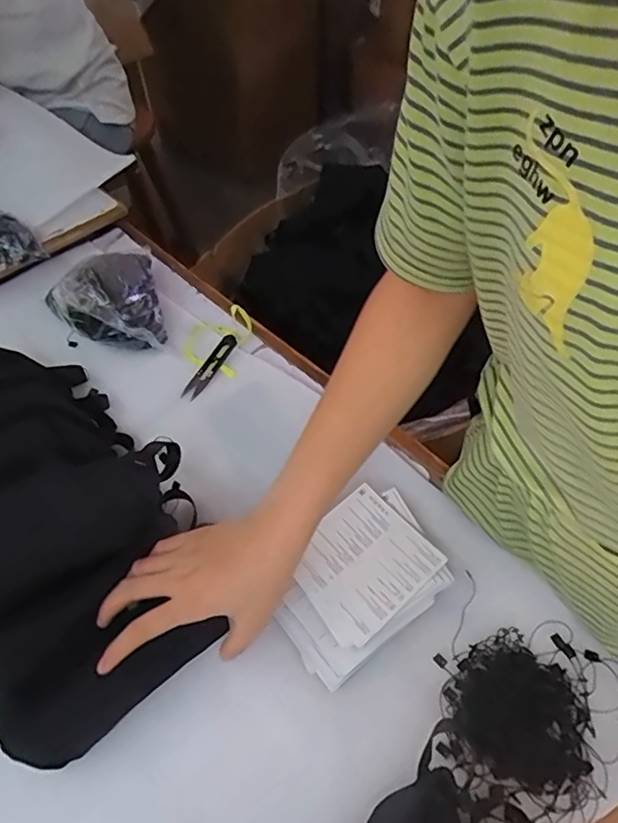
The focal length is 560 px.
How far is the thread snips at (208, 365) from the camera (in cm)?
65.1
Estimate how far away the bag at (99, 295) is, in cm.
67.6
